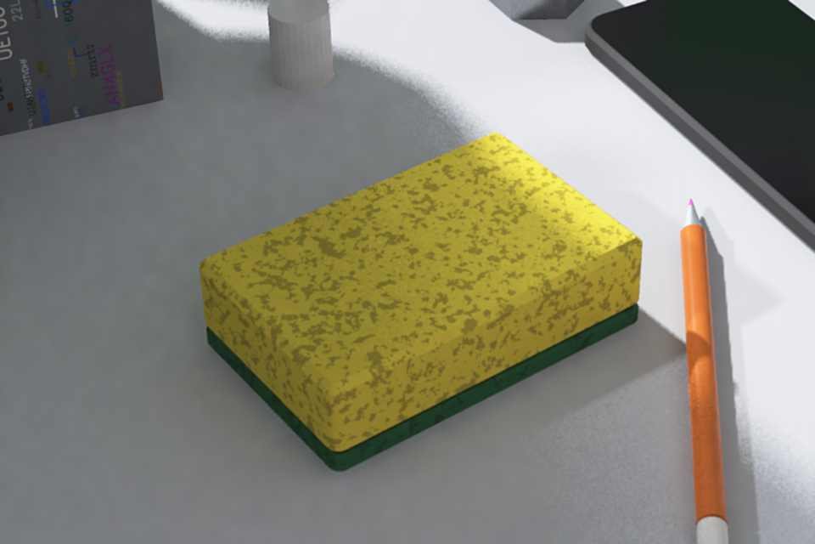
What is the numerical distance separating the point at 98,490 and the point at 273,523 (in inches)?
1.82

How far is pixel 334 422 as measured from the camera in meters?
0.48

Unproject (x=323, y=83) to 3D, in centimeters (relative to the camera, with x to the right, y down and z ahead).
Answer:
(-2.7, -6.1, 63.3)

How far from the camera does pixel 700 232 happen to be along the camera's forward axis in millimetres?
558

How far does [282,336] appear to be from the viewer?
49.3 centimetres

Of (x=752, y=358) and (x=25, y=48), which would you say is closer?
(x=752, y=358)

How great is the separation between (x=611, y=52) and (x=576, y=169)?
0.184 ft

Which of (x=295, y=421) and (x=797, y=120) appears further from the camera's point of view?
(x=797, y=120)

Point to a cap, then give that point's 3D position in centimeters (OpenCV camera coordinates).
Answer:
[300, 43], at (-3.4, -7.2, 62.0)

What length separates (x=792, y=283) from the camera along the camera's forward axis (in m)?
0.55

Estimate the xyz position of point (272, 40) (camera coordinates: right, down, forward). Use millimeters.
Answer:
(-43, -74, 626)

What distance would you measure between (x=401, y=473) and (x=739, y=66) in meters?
0.20

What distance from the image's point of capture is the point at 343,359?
19.12 inches

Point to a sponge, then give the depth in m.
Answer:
(418, 297), 0.504 m

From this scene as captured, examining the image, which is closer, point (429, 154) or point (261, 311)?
point (261, 311)

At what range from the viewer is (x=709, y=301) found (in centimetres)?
53.6

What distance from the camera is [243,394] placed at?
1.705 feet

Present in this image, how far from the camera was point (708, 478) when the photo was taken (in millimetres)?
481

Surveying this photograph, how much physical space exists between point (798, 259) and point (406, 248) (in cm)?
11.8
